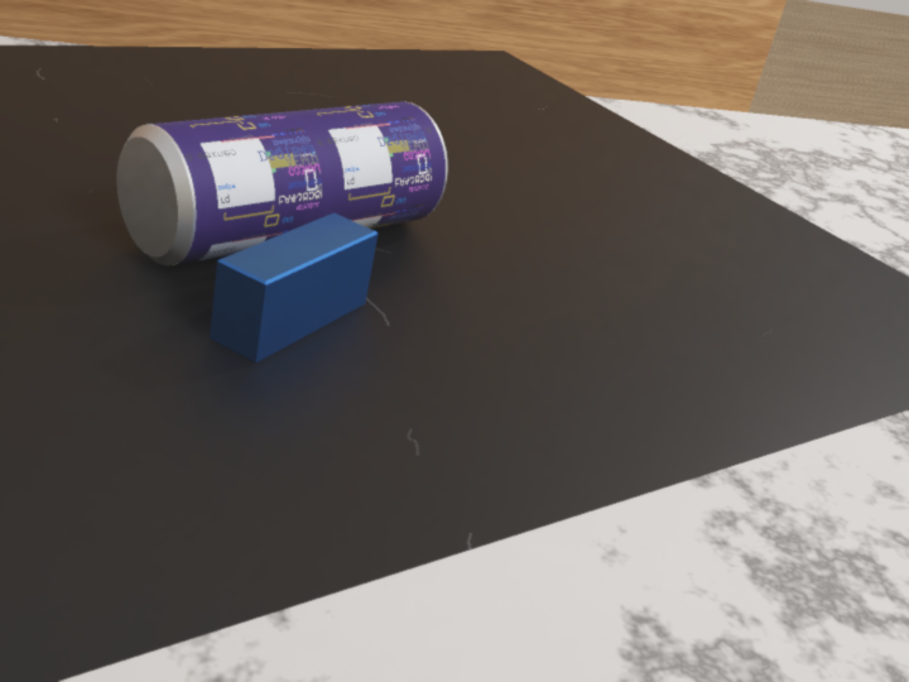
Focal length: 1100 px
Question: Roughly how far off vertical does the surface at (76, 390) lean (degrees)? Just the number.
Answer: 90

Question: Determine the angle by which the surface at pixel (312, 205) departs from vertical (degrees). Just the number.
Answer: 1

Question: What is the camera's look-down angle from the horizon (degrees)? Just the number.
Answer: 29

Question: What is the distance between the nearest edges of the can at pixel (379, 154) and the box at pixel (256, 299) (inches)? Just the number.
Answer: 0.6

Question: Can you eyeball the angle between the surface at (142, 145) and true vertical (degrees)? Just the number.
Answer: 0

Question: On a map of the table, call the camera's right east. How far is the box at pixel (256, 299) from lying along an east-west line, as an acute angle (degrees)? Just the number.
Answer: 59

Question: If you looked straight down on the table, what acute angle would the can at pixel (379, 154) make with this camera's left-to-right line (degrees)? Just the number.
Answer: 43

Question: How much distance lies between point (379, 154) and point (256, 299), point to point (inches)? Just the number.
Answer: 4.4

